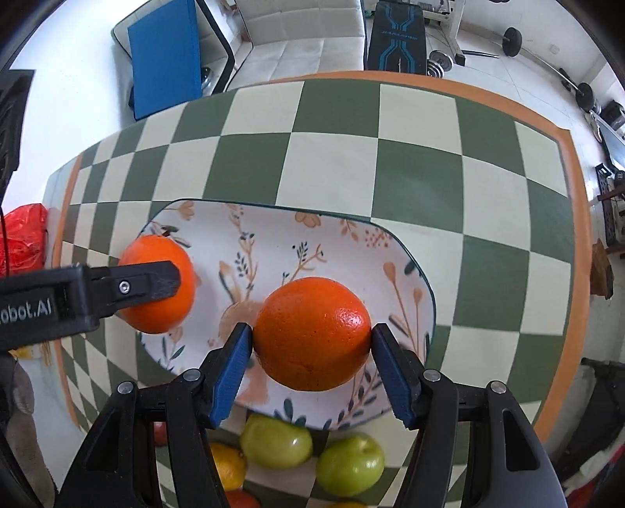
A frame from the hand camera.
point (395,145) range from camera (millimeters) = 181
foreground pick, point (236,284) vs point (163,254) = point (163,254)
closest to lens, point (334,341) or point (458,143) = point (334,341)
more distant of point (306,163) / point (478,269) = point (306,163)
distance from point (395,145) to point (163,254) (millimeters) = 195
